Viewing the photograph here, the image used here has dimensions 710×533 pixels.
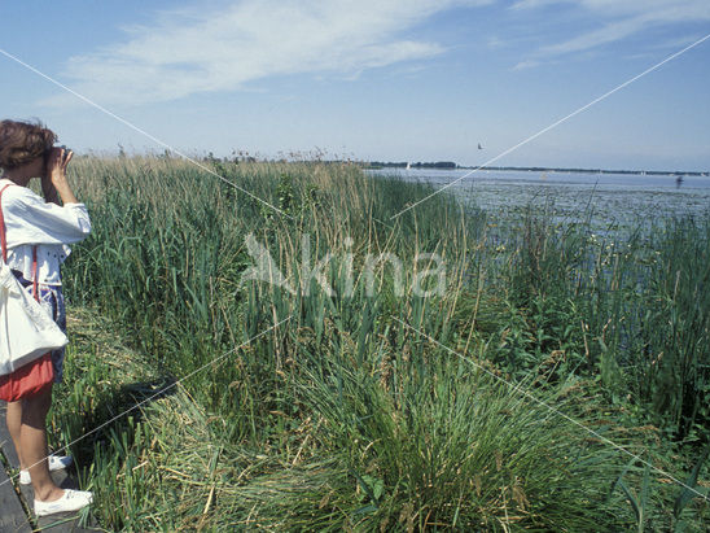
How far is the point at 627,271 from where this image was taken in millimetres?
3913

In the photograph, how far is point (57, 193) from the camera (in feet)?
6.97

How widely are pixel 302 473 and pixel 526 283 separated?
2716 millimetres

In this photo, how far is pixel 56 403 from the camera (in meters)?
2.69

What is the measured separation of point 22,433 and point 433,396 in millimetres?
1722

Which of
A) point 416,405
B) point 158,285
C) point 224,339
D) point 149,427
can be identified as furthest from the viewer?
point 158,285

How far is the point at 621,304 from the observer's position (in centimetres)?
326

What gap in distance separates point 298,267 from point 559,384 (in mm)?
1523

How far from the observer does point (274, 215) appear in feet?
18.8

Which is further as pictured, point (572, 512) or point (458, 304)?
point (458, 304)

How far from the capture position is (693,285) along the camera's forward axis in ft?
9.85

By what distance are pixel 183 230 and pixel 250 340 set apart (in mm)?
1740

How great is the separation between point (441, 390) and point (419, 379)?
9.6 inches

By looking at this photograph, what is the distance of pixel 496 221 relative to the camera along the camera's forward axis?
304 inches

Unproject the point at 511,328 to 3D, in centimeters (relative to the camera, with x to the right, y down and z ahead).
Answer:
(108, 43, 352)

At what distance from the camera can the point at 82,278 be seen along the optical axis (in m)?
4.54

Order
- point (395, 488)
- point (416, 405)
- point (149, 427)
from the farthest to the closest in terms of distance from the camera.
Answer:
point (149, 427)
point (416, 405)
point (395, 488)

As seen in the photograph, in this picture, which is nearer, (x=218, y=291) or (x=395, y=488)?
(x=395, y=488)

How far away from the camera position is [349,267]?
2.85m

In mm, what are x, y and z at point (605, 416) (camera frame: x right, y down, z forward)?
(1241, 745, 2543)

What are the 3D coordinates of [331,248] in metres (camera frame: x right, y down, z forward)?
(-0.15, -0.11, 3.07)

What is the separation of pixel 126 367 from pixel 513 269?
305cm
